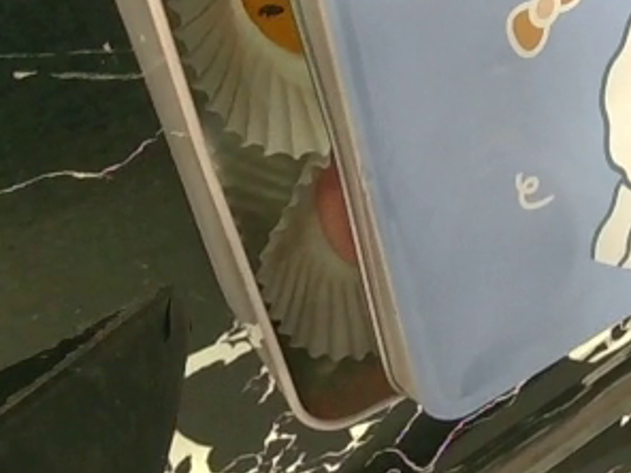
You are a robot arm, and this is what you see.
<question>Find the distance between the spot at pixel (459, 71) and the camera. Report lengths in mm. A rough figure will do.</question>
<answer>147 millimetres</answer>
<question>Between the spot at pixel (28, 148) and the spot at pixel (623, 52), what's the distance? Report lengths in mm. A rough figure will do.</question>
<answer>127 millimetres</answer>
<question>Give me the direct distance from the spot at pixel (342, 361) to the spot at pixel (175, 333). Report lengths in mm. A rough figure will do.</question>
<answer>44 millimetres</answer>
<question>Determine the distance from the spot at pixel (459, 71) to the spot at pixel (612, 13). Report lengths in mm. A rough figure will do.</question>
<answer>37 millimetres</answer>
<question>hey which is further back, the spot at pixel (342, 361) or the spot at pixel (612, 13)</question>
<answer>the spot at pixel (342, 361)</answer>
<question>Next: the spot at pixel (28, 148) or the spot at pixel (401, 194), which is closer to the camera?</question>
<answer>the spot at pixel (401, 194)</answer>
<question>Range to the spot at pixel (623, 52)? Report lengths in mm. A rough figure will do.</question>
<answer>162 millimetres</answer>
